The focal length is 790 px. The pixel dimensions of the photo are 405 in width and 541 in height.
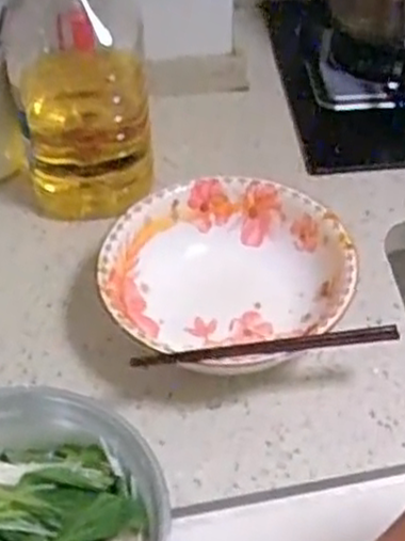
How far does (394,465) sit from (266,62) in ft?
2.256

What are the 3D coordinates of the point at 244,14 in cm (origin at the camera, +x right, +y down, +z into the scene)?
(6.9, -42.2, 128.9)

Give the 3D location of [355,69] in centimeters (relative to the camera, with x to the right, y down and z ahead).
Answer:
(22.1, -28.9, 112.1)

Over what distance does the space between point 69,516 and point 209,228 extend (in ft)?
1.199

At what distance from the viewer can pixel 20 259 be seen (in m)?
0.937

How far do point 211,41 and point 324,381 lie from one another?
573 mm

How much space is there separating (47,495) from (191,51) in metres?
0.718

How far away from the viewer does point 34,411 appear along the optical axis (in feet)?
2.304

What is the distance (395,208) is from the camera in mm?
975

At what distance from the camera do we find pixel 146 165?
0.992 m

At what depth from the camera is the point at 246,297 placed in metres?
0.868

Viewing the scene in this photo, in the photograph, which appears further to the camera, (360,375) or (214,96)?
(214,96)

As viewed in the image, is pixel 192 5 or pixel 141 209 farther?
pixel 192 5

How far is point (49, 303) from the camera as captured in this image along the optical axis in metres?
0.889

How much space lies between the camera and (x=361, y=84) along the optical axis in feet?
3.684

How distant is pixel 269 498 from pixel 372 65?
662 millimetres

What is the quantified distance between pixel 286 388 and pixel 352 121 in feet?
1.742

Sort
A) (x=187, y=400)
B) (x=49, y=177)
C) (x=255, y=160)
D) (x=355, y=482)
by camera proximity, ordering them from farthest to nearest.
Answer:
1. (x=255, y=160)
2. (x=49, y=177)
3. (x=187, y=400)
4. (x=355, y=482)

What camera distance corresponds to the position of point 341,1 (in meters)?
1.104

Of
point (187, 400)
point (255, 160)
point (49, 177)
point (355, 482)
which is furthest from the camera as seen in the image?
point (255, 160)

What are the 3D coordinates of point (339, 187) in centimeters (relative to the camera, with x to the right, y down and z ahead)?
(17.7, -10.8, 101.1)

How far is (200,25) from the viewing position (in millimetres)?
1118

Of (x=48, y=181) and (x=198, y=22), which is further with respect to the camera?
(x=198, y=22)
